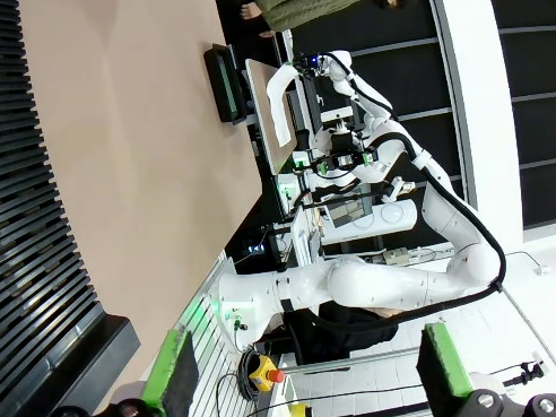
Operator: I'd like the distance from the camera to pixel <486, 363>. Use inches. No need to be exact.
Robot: Roughly 119 inches from the viewpoint.
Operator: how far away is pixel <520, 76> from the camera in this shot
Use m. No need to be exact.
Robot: Looks like 4.13 metres.
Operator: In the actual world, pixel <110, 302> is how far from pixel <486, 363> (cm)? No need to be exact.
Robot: They're about 349 centimetres apart.
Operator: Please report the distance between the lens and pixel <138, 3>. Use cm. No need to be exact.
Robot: Somewhere near 56 centimetres.
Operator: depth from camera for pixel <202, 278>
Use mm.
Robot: Its depth is about 629 millimetres.
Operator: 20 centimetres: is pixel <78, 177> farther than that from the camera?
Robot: yes
